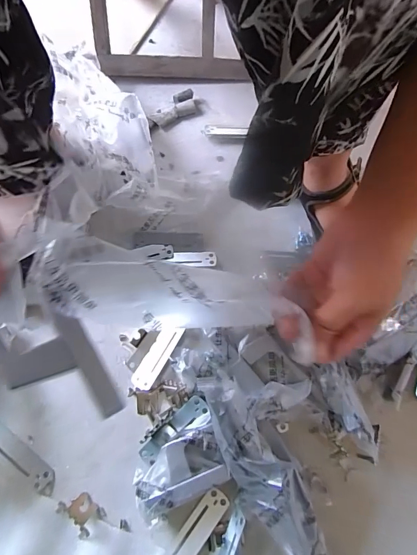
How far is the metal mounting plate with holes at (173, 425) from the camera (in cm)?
39.9
